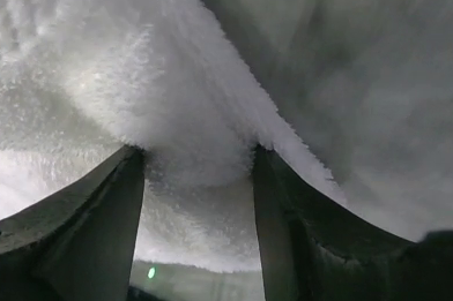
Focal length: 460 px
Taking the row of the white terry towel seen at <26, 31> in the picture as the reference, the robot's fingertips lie below it.
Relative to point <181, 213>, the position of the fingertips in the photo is higher.
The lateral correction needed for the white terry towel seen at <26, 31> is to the left.
